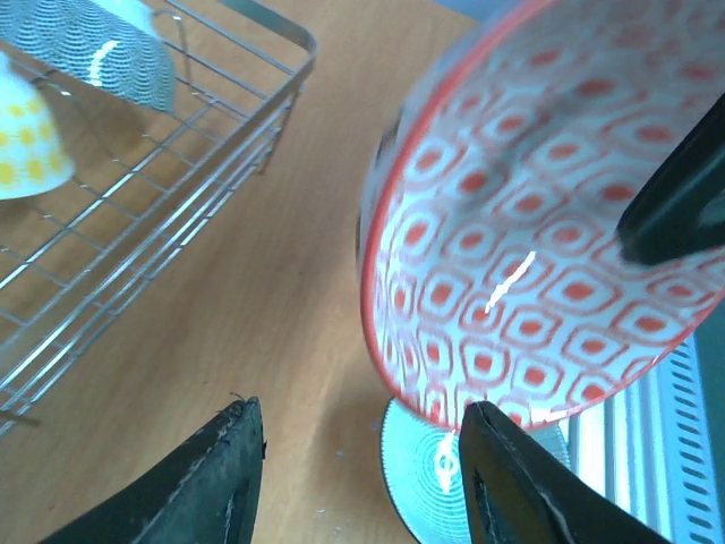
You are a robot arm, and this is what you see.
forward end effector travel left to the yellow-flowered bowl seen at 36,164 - 16.5 centimetres
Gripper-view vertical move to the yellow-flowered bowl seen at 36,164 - up
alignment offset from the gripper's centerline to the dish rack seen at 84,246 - left 19.4 centimetres, down 4.7 centimetres
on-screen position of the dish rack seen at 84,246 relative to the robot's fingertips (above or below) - above
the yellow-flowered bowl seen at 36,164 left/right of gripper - left
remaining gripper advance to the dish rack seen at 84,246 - 20.7 centimetres
